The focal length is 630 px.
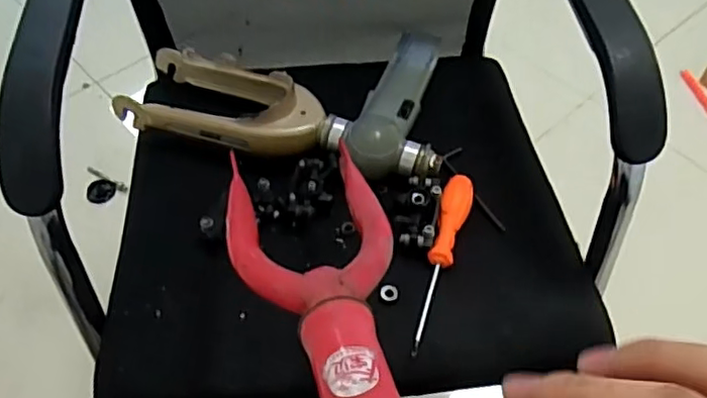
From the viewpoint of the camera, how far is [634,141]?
1.701ft

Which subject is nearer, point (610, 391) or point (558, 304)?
point (610, 391)

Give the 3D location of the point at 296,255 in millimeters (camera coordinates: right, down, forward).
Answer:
(-57, 56, 628)

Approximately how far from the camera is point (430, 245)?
62.2cm

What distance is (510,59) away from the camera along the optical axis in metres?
1.349

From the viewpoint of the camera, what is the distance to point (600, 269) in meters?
0.623

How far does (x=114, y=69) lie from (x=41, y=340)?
710 millimetres

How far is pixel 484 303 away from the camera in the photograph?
0.612 meters

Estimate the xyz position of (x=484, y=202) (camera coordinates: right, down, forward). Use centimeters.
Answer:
(14.0, 0.4, 67.4)

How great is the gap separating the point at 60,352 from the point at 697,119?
136.5 centimetres

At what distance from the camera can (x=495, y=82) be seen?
808 millimetres

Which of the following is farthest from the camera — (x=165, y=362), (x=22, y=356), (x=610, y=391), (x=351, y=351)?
(x=22, y=356)

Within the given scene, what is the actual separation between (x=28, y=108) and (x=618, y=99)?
47.2cm

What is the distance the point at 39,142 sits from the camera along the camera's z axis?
492mm

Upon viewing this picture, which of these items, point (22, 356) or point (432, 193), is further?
point (22, 356)

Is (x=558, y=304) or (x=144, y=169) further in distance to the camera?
(x=144, y=169)

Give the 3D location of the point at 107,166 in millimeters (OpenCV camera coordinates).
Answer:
(-508, -68, 1299)

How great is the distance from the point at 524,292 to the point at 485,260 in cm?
4.9

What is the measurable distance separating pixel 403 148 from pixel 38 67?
1.163ft

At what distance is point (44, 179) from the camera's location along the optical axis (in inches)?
19.53

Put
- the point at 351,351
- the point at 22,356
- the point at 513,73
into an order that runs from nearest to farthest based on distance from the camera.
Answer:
the point at 351,351
the point at 22,356
the point at 513,73

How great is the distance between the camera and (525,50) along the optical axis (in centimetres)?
133.6

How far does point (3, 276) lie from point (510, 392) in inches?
44.46
